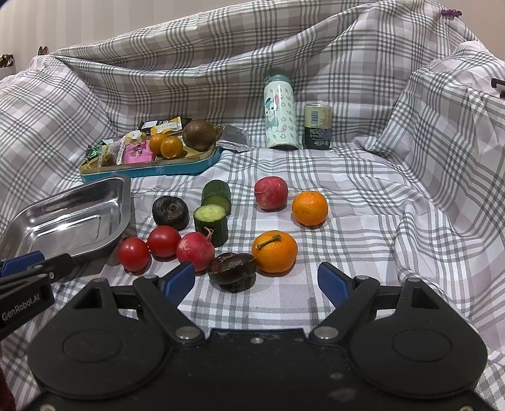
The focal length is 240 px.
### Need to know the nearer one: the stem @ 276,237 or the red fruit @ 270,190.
the stem

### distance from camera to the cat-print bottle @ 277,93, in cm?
44 cm

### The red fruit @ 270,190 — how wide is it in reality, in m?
0.04 m

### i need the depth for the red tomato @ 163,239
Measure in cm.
22 cm

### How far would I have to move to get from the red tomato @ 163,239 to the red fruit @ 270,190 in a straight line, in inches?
5 in

